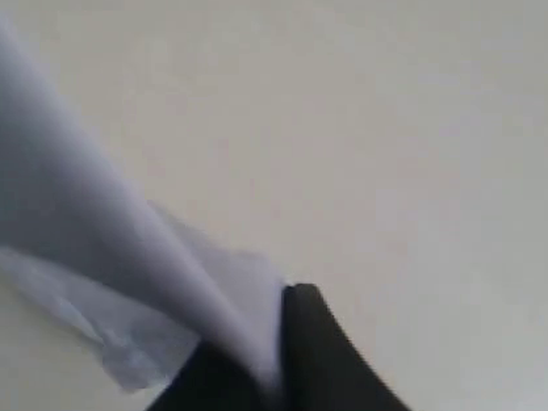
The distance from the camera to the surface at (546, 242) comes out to 15.8 inches.
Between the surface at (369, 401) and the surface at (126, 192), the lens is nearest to the surface at (369, 401).
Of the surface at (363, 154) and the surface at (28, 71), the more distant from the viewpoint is the surface at (363, 154).
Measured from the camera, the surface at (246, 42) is 14.0 inches away.
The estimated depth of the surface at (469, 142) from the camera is 15.4 inches.
